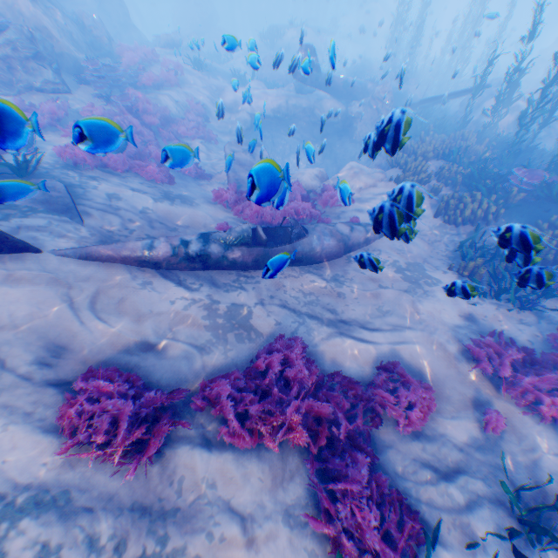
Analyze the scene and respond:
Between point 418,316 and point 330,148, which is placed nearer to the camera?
point 418,316

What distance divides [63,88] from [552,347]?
18.7 metres

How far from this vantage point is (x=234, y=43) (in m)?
5.00

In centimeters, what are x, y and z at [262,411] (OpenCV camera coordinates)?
(-25, 208, 439)

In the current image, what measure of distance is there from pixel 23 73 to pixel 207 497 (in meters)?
16.5

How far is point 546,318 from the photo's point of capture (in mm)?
6887

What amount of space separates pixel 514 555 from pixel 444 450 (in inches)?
51.6

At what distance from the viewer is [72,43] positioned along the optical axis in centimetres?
1354

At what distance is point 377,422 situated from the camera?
4.82 metres

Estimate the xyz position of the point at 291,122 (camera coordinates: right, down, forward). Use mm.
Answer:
(869, -10763, 19188)

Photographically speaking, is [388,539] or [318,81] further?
[318,81]

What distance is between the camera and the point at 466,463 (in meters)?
4.55

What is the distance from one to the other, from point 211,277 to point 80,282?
97.0 inches

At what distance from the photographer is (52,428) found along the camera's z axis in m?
3.63

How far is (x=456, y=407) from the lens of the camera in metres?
5.19

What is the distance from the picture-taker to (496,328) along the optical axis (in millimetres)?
6578

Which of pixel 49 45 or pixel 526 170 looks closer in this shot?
pixel 526 170

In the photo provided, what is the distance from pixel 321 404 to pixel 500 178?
10538 millimetres

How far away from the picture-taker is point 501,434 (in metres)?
4.85

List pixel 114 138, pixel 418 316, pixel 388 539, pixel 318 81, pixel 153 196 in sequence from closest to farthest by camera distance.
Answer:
pixel 114 138 < pixel 388 539 < pixel 418 316 < pixel 153 196 < pixel 318 81

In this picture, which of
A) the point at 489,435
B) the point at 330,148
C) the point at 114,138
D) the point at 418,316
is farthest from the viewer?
the point at 330,148

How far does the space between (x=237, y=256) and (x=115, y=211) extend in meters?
3.34

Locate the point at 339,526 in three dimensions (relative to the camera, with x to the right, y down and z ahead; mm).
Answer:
(783, 3194, 3605)
